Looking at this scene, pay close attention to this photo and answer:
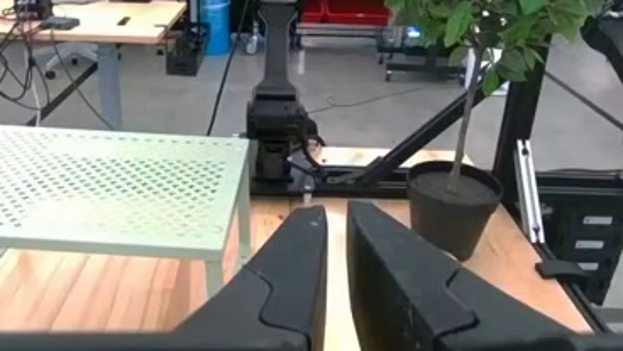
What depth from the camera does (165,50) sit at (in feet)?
7.14

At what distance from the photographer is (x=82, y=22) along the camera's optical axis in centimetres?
203.2

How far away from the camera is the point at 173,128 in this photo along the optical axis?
3090mm

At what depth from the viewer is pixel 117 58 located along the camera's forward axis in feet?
7.60

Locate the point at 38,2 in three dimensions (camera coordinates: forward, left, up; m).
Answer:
(2.029, 1.063, 0.668)

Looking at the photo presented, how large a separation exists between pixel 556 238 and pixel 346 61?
3.71 m

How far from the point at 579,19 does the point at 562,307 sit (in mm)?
328

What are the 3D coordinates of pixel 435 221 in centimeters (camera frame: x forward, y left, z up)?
(69.2, -15.3, -5.5)

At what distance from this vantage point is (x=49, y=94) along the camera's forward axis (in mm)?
3386

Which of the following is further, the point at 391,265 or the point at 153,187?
the point at 153,187

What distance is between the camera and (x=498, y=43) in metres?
0.58

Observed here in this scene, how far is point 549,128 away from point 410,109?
84.5 centimetres

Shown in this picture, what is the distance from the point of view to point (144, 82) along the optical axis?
3.72m

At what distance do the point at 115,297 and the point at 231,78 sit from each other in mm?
3432

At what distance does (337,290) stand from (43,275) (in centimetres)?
34.7

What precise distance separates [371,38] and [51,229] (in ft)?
14.80

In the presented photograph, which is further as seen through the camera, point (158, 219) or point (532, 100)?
point (532, 100)

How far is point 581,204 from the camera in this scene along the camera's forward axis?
87.0 cm

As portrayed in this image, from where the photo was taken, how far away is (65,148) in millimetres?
608

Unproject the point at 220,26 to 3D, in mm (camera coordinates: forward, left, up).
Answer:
(4246, 723, 1182)

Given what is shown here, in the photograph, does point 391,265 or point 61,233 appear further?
point 61,233

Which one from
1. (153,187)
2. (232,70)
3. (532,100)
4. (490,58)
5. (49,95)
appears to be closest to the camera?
(153,187)

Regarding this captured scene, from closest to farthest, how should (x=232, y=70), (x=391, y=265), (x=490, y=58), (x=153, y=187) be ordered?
(x=391, y=265) → (x=153, y=187) → (x=490, y=58) → (x=232, y=70)
